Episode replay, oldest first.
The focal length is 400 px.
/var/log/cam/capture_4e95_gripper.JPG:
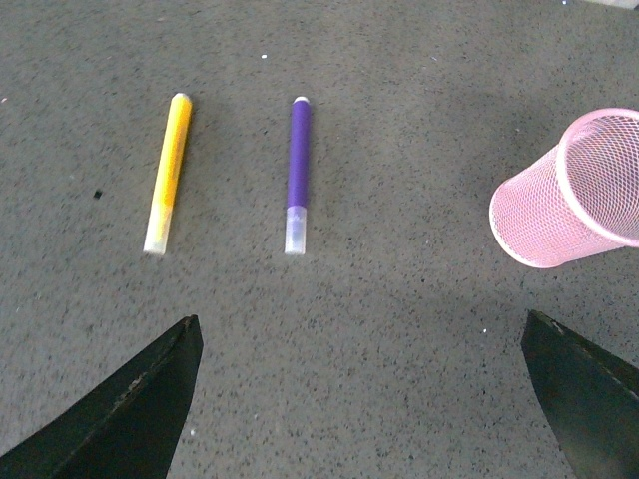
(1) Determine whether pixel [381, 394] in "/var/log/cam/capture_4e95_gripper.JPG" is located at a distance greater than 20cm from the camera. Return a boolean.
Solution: true
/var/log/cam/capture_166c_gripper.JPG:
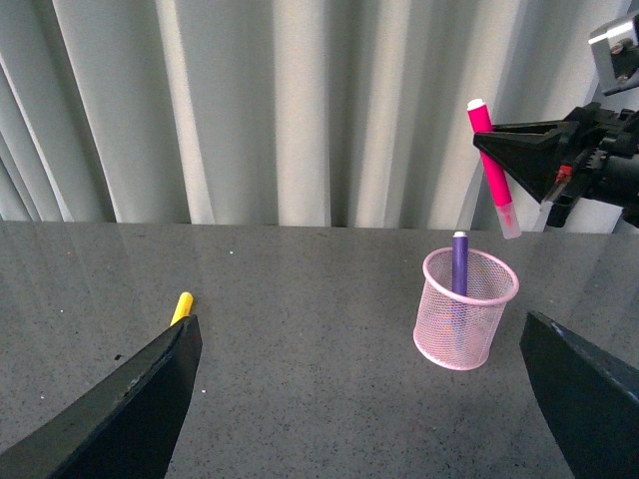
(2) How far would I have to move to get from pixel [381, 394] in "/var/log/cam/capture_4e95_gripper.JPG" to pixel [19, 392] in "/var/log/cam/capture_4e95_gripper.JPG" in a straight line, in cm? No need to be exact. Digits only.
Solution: 25
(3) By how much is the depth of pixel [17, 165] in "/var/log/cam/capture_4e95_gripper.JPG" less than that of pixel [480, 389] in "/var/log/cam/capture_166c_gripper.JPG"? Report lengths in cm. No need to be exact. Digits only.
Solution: 7
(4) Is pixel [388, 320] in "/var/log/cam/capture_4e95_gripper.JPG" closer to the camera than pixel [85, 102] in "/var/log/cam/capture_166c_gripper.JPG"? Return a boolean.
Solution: true
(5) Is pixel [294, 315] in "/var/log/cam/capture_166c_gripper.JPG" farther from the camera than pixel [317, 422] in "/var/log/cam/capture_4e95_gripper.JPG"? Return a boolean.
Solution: true
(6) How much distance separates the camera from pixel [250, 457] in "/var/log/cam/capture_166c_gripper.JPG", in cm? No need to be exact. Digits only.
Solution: 32
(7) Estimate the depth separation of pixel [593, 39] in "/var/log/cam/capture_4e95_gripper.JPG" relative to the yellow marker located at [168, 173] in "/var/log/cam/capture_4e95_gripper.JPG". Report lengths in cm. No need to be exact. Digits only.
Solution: 8
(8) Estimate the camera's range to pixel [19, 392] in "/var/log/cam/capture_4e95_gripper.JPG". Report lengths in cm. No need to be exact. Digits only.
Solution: 26
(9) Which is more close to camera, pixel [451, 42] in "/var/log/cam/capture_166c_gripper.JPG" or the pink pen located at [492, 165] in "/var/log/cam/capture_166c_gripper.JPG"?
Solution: pink pen located at [492, 165] in "/var/log/cam/capture_166c_gripper.JPG"
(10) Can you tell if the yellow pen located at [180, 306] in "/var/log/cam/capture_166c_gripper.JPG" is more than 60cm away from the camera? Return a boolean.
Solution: false
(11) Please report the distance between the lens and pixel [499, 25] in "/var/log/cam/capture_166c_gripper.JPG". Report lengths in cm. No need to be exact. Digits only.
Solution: 49
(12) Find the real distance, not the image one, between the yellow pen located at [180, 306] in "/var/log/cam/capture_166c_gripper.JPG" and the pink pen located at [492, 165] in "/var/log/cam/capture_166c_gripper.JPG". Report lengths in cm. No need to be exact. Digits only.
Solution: 36
